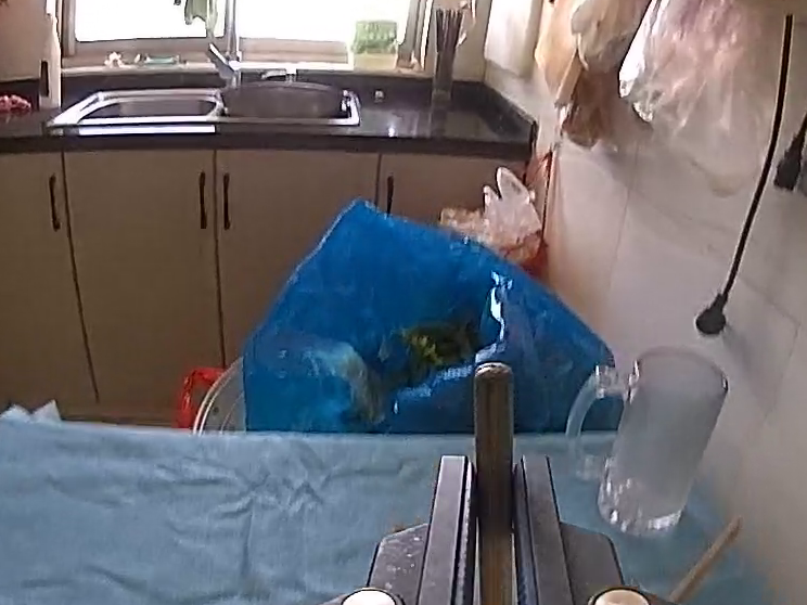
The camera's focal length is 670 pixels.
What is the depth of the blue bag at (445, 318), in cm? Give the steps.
Real size ~ 40.2 cm
Opposite edges: (267, 316), (580, 320)
Size in the image = sqrt((580 - 267)**2 + (320 - 316)**2) = 313 px
Depth = focal length * real size / size in the image = 670 * 40.2 / 313 = 86.1 cm
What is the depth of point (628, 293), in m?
1.031
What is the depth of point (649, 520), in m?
0.565
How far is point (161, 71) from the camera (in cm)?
167.1
